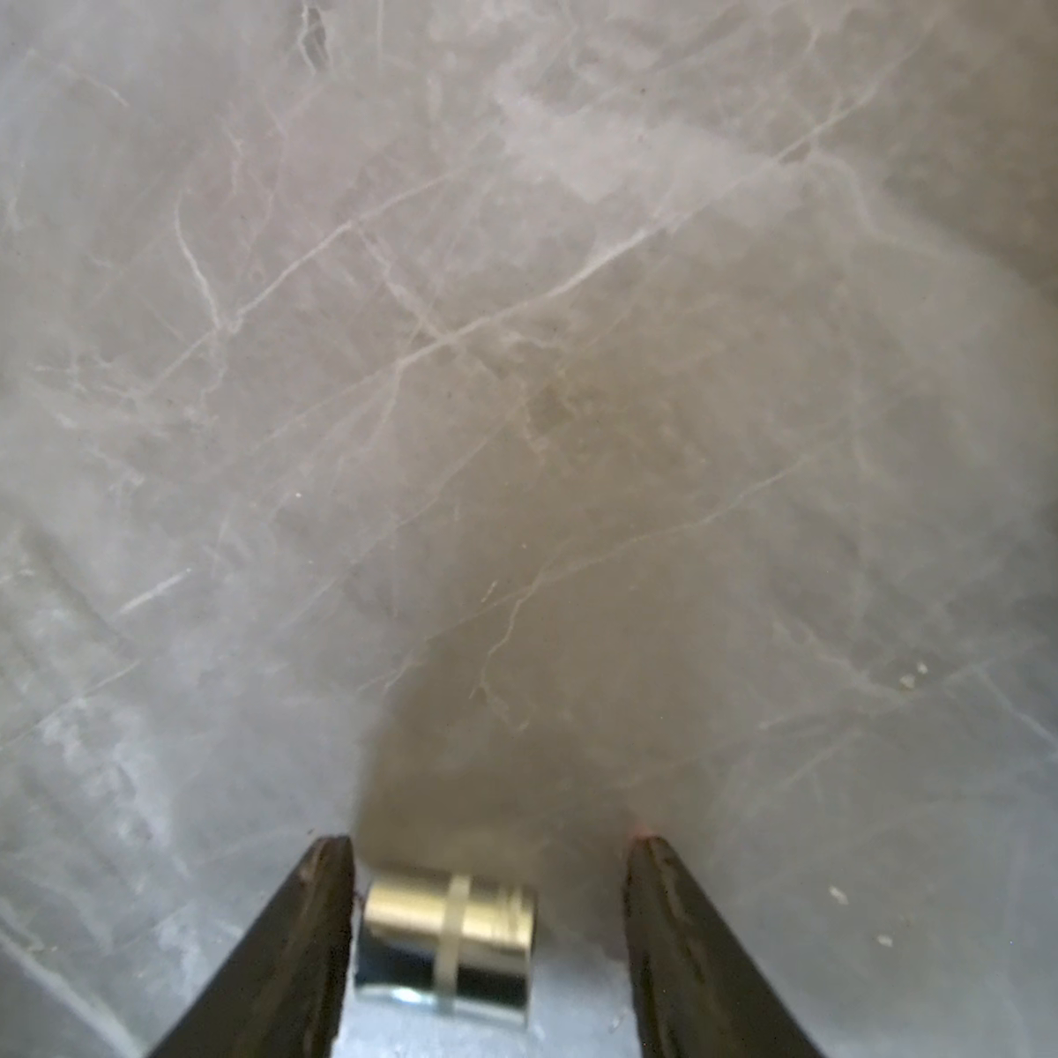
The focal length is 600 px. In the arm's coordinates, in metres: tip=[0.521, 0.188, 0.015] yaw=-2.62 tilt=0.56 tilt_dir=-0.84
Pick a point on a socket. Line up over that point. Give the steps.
Socket: at (445, 933)
Where the gripper would land: (477, 857)
Gap right in the picture ≈ -0.004 m
Gap up in the picture ≈ -0.007 m
Picture right, in the arm's axes = (cos(yaw), sin(yaw)) = (cos(-2.62), sin(-2.62)) = (-0.867, -0.498)
Picture up, in the arm's axes = (-sin(yaw), cos(yaw)) = (0.498, -0.867)
Move = gap right · picture right + gap up · picture up = -0.004 · (-0.867, -0.498) + (-0.007) · (0.498, -0.867) = (0.000, 0.008) m
Goal = tip + move = (0.521, 0.188) + (0.000, 0.008) = (0.521, 0.196) m
Distance to move = √(0.000² + 0.008²) = 0.008 m
Lined up before moving (within 0.02 m)? 0.008 < 0.02, so yes
